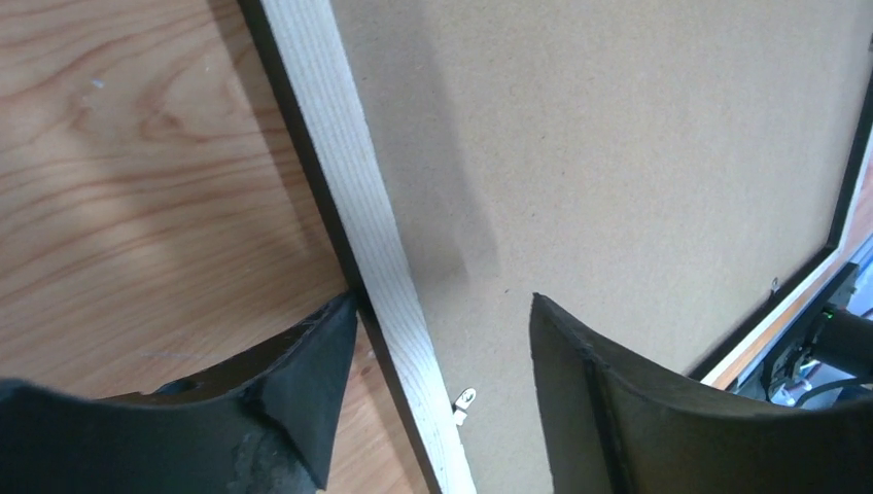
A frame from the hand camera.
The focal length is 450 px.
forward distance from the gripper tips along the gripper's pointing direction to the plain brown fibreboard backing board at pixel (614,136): 8.3 cm
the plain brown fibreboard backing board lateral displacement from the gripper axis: 7.6 cm to the right
